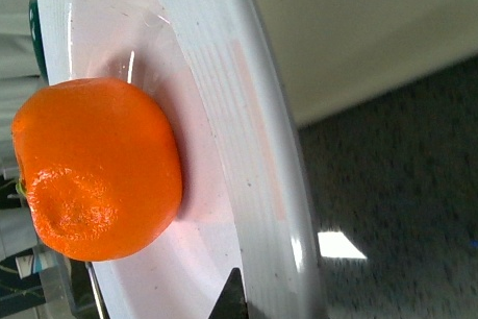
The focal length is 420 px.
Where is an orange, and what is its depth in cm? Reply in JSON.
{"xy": [94, 140], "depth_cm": 13.9}
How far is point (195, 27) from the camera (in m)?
0.069
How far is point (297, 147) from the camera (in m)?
0.060
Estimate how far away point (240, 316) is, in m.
0.081
